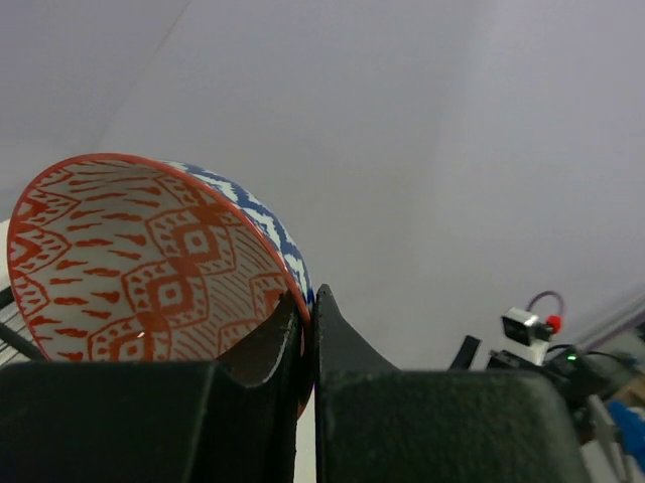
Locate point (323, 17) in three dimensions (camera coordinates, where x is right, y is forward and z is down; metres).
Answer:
(-0.010, 0.638, -0.372)

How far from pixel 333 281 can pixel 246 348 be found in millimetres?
775

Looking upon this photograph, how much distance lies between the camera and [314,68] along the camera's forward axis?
674mm

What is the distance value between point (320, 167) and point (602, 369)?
544mm

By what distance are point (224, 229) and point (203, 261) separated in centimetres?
2.0

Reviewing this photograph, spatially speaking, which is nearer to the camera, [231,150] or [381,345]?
[231,150]

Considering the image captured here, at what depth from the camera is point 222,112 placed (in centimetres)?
71.4

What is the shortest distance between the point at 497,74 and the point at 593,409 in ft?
1.763

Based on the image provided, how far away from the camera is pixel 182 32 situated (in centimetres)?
65.8

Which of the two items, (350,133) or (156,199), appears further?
(350,133)

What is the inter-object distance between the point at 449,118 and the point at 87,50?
1.851ft

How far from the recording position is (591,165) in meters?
0.717

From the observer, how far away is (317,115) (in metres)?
0.708

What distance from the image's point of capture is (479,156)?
722 mm

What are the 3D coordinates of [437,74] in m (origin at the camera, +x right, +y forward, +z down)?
(0.185, 0.665, -0.289)

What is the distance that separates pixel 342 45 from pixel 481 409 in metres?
0.712

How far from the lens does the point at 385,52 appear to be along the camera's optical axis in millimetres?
655

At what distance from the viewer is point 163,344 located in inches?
7.05

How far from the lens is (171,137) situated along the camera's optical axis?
0.739 metres

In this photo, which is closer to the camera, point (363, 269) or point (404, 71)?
point (404, 71)

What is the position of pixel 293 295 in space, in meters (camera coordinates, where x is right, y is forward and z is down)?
(-0.011, 0.123, 0.016)

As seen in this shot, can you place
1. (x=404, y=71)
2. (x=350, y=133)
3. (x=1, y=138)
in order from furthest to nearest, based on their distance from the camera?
(x=350, y=133) > (x=404, y=71) > (x=1, y=138)

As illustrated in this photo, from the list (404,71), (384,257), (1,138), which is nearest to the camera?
(1,138)
